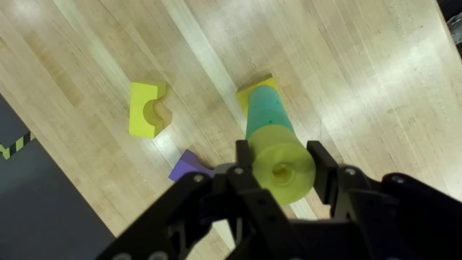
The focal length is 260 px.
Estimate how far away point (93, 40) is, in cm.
38.0
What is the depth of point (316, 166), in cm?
15.1
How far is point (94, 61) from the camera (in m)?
0.39
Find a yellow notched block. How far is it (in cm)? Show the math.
Position in the image: (138, 115)
Opposite edges: (145, 137), (149, 80)
Span in pixels = sqrt((149 - 145)^2 + (137 - 80)^2) = 57 px
Actual span: about 7.9 cm
Distance = focal length * actual span / span in pixels = 260 * 7.9 / 57 = 36.0 cm
